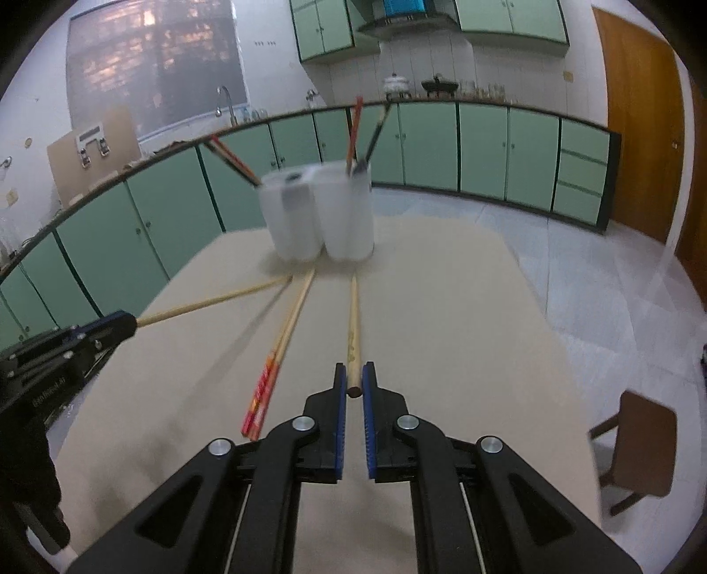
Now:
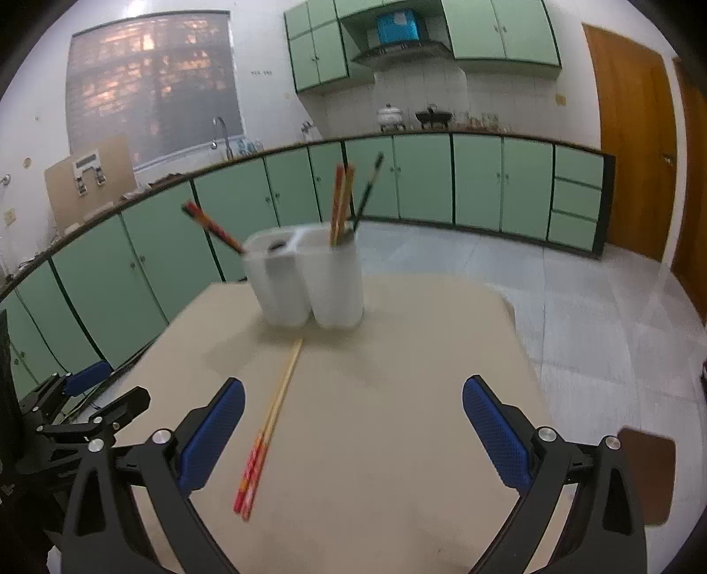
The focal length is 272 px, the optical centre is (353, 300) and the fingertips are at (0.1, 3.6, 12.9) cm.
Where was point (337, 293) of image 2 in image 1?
[350, 223]
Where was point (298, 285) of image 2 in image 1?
[312, 215]
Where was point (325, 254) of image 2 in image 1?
[340, 183]
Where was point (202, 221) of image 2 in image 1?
[223, 153]
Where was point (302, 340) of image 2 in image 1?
[314, 270]
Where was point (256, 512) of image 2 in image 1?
[265, 432]
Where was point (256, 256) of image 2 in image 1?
[272, 188]
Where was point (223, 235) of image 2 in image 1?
[241, 166]
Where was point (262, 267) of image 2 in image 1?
[278, 197]
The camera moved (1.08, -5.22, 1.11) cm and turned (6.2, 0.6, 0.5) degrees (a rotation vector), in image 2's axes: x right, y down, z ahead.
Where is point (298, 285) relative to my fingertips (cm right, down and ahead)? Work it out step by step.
Same point in image 1: (312, 215)
Lens distortion: too large to triangulate
Depth ≈ 33.5 cm
Right of the camera = (x − centre x) × depth / focal length = (298 − 353) × 33.5 / 272 = -6.8 cm
Down from the camera = (y − centre y) × depth / focal length = (285 − 300) × 33.5 / 272 = -1.8 cm
From the fingertips = (right, down, depth) − fingertips = (-6.8, -1.8, 33.5) − (0.1, 3.6, 12.9) = (-6.9, -5.4, 20.6) cm
Would closing now pinch that exact spot? no
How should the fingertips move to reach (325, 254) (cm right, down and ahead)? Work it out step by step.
Same point in image 1: (340, 183)
Lens distortion: too large to triangulate
Depth ≈ 28.7 cm
Right of the camera = (x − centre x) × depth / focal length = (325 − 353) × 28.7 / 272 = -3.0 cm
Down from the camera = (y − centre y) × depth / focal length = (254 − 300) × 28.7 / 272 = -4.9 cm
From the fingertips = (right, down, depth) − fingertips = (-3.0, -4.9, 28.7) − (0.1, 3.6, 12.9) = (-3.1, -8.5, 15.8) cm
Would closing now pinch that exact spot? no
